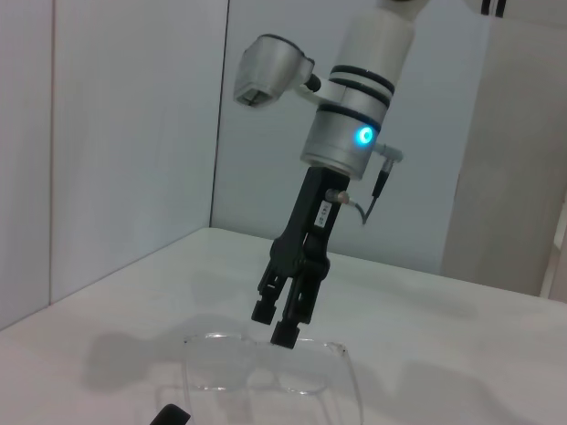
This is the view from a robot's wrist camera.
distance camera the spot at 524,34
147.1 centimeters.

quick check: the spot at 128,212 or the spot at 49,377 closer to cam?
The spot at 49,377.

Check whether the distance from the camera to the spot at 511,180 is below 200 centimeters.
Yes.

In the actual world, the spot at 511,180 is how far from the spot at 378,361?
111.8 centimeters.

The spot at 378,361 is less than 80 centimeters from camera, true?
Yes.

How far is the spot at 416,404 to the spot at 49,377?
32.8 centimeters.

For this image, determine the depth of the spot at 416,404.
51.3 centimeters.

